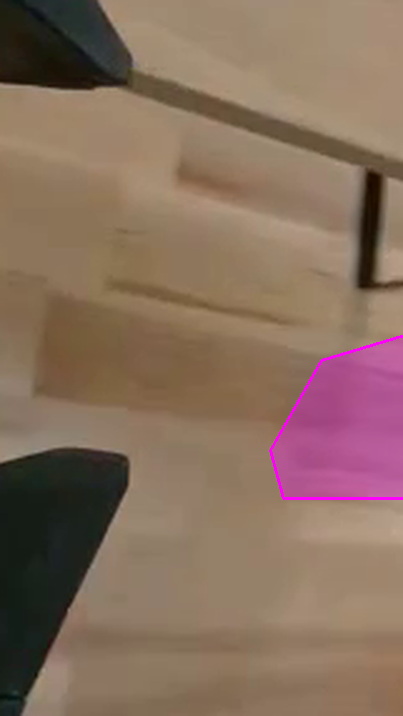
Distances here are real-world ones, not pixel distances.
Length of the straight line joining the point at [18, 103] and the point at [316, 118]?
0.158 m
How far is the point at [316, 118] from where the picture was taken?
0.188 m
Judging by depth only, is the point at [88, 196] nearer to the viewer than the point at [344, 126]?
Nope
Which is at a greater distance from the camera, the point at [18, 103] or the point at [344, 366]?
The point at [344, 366]
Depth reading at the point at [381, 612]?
0.381 m
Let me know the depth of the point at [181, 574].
0.335 m
